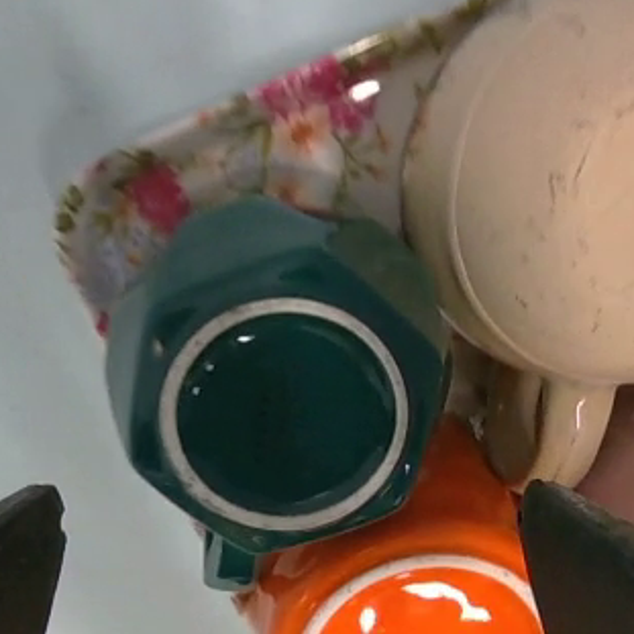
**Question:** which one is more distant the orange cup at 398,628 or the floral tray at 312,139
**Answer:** the floral tray

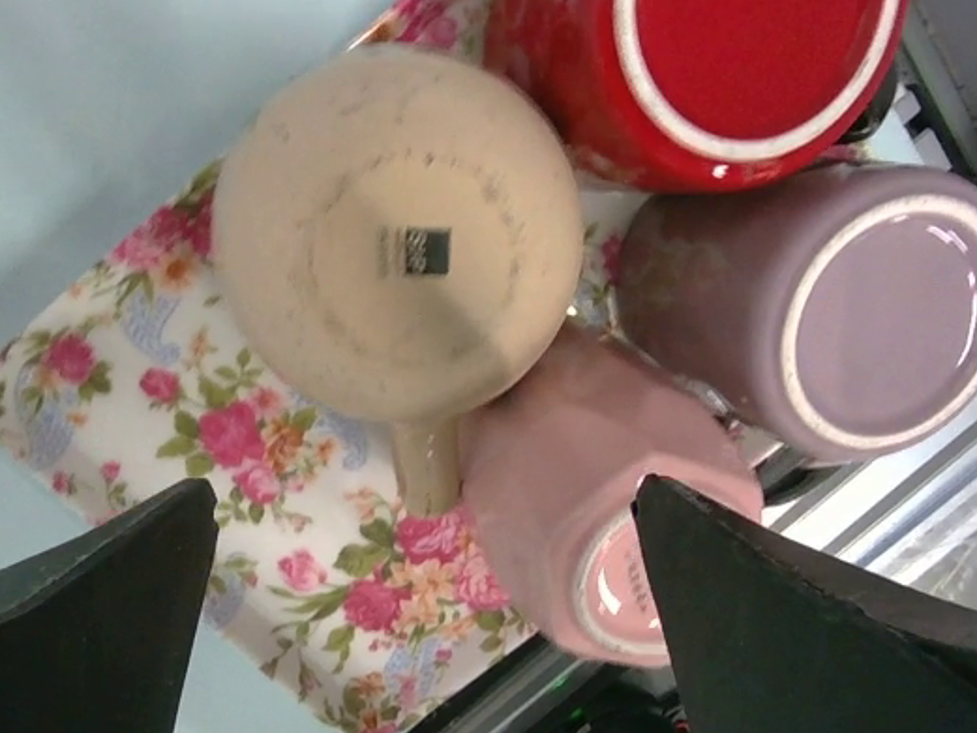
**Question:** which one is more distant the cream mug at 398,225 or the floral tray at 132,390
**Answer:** the floral tray

